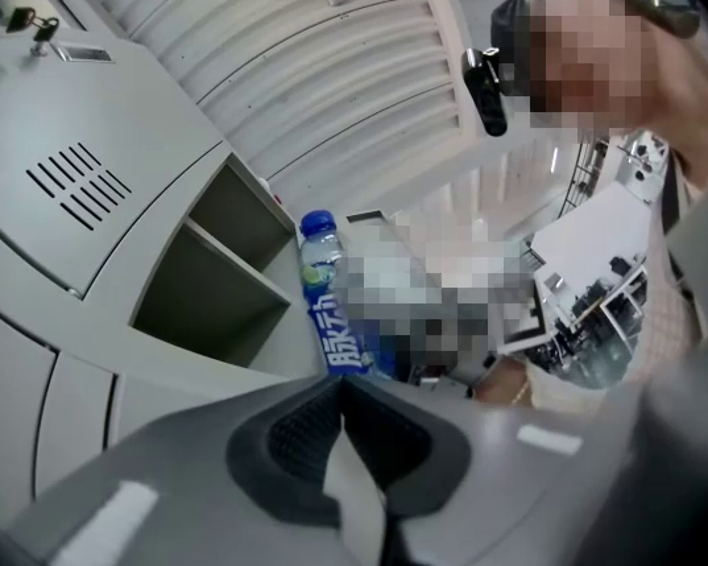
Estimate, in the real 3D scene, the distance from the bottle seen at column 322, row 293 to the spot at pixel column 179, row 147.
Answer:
About 26.8 cm
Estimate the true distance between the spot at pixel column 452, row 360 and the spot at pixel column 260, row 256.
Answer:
About 52.6 cm
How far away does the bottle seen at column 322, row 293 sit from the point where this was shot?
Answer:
About 18.2 cm
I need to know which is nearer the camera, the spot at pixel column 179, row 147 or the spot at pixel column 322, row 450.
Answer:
The spot at pixel column 322, row 450
